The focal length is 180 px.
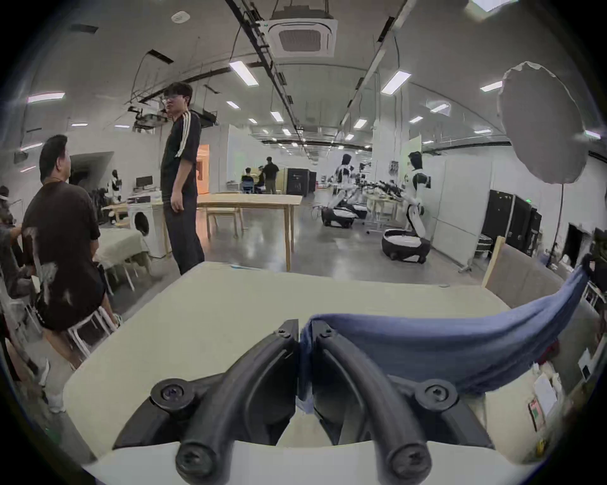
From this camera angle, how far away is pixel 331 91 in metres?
5.38

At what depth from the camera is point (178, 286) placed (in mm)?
763

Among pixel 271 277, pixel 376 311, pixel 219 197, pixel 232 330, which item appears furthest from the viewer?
pixel 219 197

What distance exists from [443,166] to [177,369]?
3.88 m

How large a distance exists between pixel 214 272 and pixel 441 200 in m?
3.46

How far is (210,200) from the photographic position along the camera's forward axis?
1754 millimetres

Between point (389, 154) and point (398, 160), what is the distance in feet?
1.16

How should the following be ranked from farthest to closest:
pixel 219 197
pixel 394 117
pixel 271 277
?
1. pixel 394 117
2. pixel 219 197
3. pixel 271 277

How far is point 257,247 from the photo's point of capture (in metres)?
2.52

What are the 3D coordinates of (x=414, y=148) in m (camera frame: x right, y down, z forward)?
(2.159, -1.848, 2.740)

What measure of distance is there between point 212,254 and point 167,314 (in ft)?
5.76

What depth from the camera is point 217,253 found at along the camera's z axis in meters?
2.23

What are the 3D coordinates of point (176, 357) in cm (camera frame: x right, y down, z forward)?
(-40.9, 36.8, 40.6)

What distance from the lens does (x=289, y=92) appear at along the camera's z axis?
5868 mm

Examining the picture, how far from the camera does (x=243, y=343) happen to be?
0.52 meters

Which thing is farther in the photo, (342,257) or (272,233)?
(272,233)

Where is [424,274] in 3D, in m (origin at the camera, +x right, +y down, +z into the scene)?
(1.525, 0.394, 1.929)

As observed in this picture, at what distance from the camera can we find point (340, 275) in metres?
1.89

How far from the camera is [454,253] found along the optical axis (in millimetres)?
2256

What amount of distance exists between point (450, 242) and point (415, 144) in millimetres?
1956

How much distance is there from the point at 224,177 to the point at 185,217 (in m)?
5.72

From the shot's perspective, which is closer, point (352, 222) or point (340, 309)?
point (340, 309)

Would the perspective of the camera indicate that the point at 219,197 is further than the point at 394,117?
No
